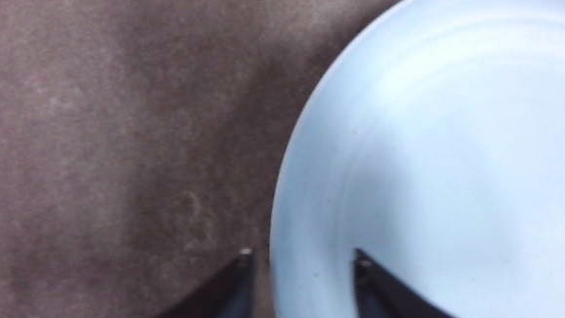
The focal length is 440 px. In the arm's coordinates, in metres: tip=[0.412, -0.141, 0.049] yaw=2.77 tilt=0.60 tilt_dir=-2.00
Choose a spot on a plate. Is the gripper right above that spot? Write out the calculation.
Plate: pixel (447, 153)
Spot straight below the gripper: (301, 267)
Gap right in the image: about 0.060 m
Gap up in the image: about 0.045 m
Image right, in the arm's axes = (cos(yaw), sin(yaw)) = (cos(2.77), sin(2.77)) = (-0.932, 0.363)
Image up, in the arm's axes = (-sin(yaw), cos(yaw)) = (-0.363, -0.932)
Move = gap right * image right + gap up * image up = 0.060 * (-0.932, 0.363) + 0.045 * (-0.363, -0.932) = (-0.072, -0.020) m
New position = tip + move = (0.412, -0.141) + (-0.072, -0.020) = (0.340, -0.161) m
Distance to move = sqrt((-0.072)^2 + (-0.020)^2) = 0.075 m
Lined up (within 0.02 m)? 0.075 >= 0.02, so no
